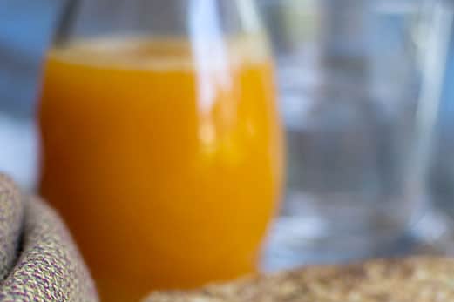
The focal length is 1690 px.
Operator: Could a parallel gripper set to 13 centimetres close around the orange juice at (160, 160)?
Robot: yes
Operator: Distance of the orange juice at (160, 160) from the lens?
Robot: 0.57 metres
